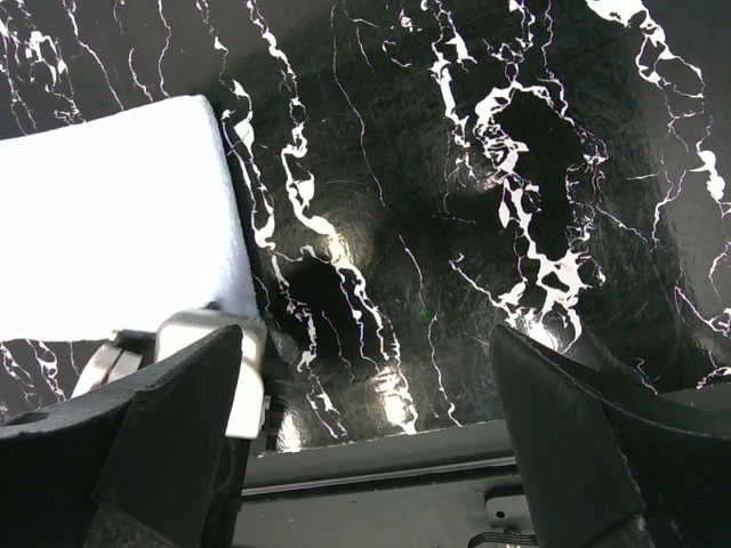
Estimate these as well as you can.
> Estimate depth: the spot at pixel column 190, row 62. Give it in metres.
The depth is 0.324 m.
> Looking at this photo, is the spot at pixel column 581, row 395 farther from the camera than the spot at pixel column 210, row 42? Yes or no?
No.
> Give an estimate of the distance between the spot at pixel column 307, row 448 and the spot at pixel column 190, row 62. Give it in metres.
0.314 m
